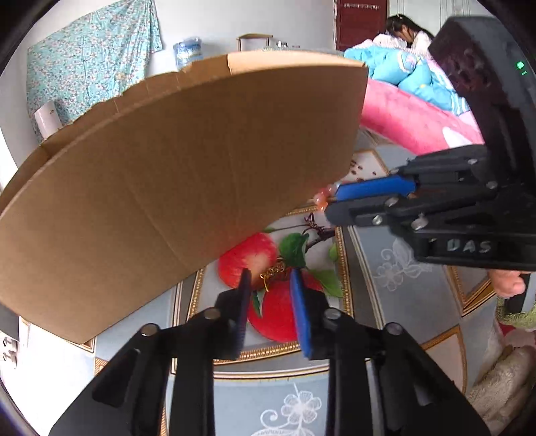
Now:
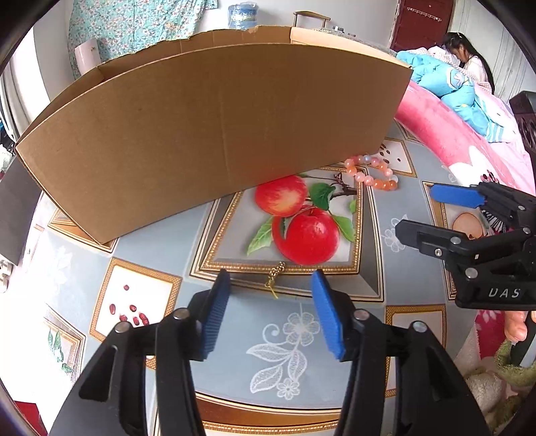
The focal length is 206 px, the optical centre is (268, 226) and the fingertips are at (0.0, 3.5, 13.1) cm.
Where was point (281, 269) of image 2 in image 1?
[265, 352]
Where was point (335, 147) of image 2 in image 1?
[301, 182]
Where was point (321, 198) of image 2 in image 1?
[294, 253]
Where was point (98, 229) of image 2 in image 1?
[75, 330]
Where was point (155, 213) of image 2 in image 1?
[124, 307]
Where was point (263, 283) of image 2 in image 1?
[249, 371]
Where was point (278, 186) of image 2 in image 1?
[242, 252]
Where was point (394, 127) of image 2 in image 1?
[360, 136]
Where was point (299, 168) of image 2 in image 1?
[263, 223]
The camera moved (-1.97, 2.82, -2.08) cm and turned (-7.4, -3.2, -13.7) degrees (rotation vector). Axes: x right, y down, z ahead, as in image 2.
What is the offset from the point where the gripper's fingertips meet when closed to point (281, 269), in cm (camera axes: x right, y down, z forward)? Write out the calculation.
In image 1: (265, 352)
Lens distortion: too large to triangulate
Depth by eye ≈ 13.0 cm
Right of the camera = (x - centre x) * depth / focal length = (281 - 268) * 13.0 / 206 = 0.8 cm
Down from the camera = (y - centre y) * depth / focal length = (269 - 226) * 13.0 / 206 = 2.7 cm
Offset = (right, down, depth) - fingertips = (0.8, 2.7, 13.0) - (0.0, 3.5, 13.1) = (0.8, -0.8, -0.1) cm
Between the fingers? yes
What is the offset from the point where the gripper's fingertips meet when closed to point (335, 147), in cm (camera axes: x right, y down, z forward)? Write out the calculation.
In image 1: (301, 182)
Lens distortion: too large to triangulate
Depth by eye ≈ 16.1 cm
Right of the camera ≈ 5.8 cm
Down from the camera ≈ -6.8 cm
Offset = (right, down, depth) - fingertips = (5.8, -6.8, 16.1) - (0.0, 3.5, 13.1) = (5.8, -10.3, 3.0) cm
Between the fingers? no
